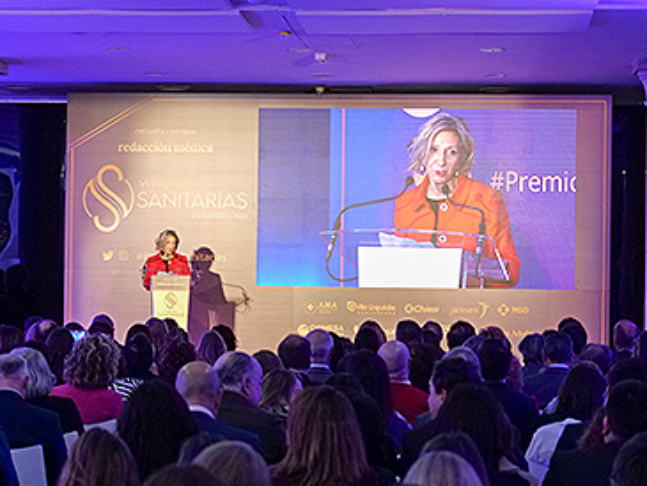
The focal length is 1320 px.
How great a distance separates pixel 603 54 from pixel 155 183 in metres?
5.87

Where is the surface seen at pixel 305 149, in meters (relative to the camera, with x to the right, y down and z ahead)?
(-0.23, -1.20, 16.98)

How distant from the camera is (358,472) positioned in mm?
4270

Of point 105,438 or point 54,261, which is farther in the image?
point 54,261

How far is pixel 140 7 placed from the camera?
11.4 metres

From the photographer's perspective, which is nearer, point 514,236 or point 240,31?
point 240,31

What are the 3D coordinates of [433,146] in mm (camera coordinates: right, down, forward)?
(1395, -1228, 16865)

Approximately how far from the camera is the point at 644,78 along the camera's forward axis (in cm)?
1519

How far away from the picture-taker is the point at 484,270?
1667 centimetres

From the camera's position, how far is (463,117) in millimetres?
16922

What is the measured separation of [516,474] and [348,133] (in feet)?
41.3

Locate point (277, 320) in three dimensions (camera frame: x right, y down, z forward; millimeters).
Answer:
(-589, 985, 16784)

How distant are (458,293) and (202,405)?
1108 cm

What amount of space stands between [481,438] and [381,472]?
1.25 feet

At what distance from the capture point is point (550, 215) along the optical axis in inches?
659

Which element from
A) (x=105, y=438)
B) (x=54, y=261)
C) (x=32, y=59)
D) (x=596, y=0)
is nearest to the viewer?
(x=105, y=438)

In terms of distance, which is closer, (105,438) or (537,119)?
(105,438)

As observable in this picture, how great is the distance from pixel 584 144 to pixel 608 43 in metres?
2.87

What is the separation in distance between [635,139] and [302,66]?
4.84 m

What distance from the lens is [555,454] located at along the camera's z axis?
472 centimetres

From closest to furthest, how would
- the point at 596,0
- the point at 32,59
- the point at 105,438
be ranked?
the point at 105,438
the point at 596,0
the point at 32,59

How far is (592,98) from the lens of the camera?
16.7 metres

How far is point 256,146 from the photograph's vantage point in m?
17.0
